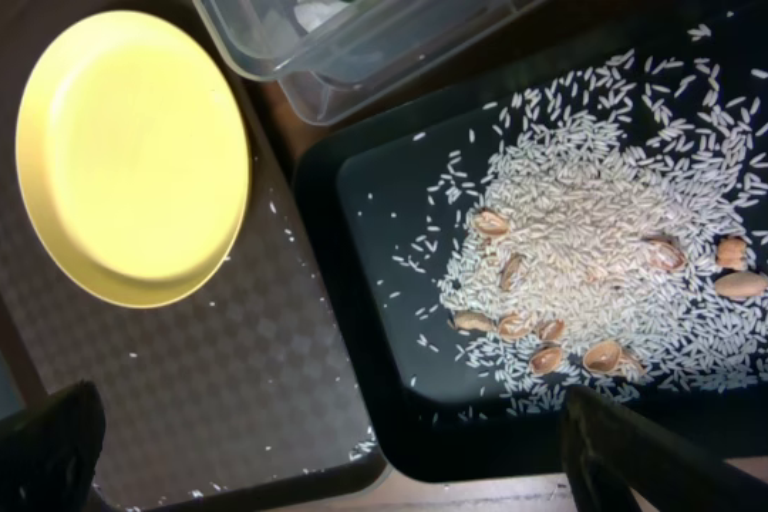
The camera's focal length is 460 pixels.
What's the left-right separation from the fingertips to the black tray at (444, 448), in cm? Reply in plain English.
The horizontal offset in the image from the tool tip to the black tray at (444, 448) is 6.8 cm to the right.

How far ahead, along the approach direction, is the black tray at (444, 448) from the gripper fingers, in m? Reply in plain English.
The axial distance from the jaws to the black tray at (444, 448) is 0.121 m.

